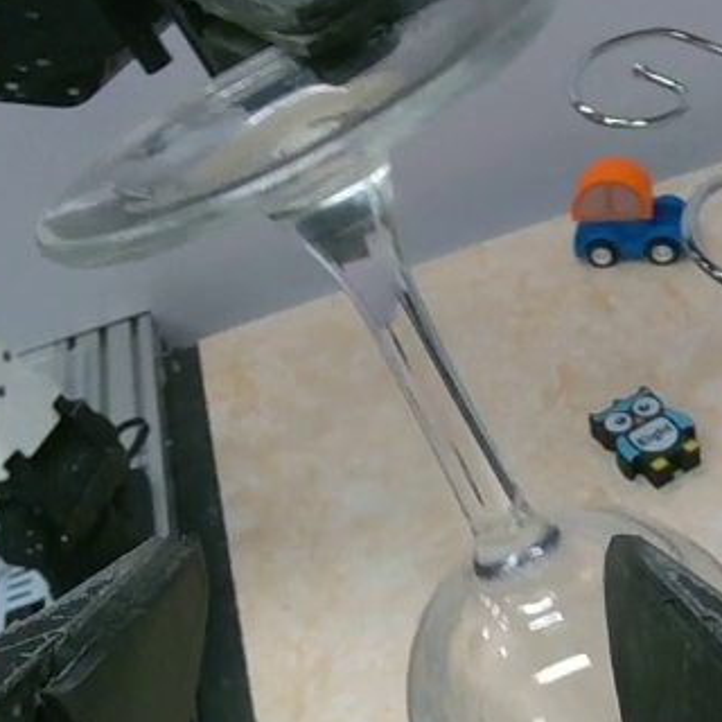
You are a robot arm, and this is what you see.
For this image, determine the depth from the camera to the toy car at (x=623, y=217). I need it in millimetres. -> Around 776 mm
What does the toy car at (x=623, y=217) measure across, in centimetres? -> Around 8.8 cm
